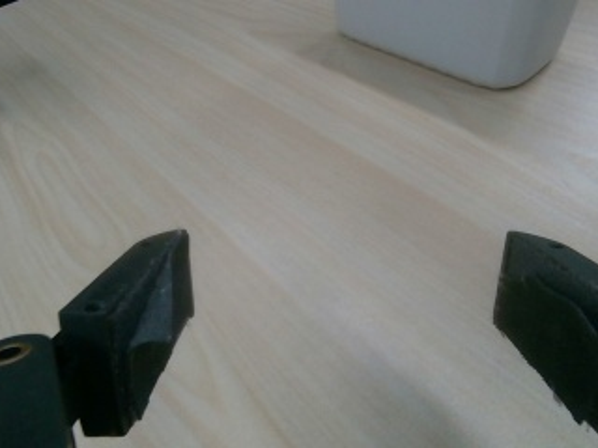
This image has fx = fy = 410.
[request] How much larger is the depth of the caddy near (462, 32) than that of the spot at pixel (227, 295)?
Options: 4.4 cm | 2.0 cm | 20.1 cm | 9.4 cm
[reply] 4.4 cm
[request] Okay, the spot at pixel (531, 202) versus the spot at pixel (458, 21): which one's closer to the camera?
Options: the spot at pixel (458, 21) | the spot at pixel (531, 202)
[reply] the spot at pixel (531, 202)
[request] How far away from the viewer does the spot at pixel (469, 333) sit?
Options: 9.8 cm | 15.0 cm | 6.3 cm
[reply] 15.0 cm
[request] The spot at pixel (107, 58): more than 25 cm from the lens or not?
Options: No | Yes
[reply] Yes
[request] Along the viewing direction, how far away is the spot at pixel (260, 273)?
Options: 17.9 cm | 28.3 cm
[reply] 17.9 cm
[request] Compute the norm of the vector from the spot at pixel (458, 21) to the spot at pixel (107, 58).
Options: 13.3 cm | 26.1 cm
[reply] 26.1 cm
